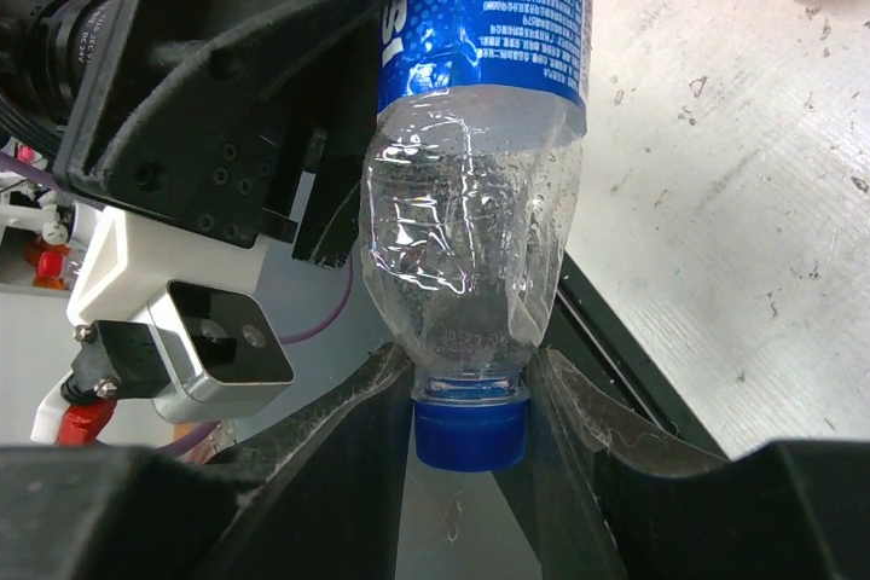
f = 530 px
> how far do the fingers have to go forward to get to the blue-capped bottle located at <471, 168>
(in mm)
16 mm.
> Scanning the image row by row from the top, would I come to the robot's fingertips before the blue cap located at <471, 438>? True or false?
True.
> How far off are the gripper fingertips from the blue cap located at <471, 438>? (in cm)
2.9 cm.
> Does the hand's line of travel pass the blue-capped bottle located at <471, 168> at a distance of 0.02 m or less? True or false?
False.
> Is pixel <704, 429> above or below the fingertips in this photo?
Below.
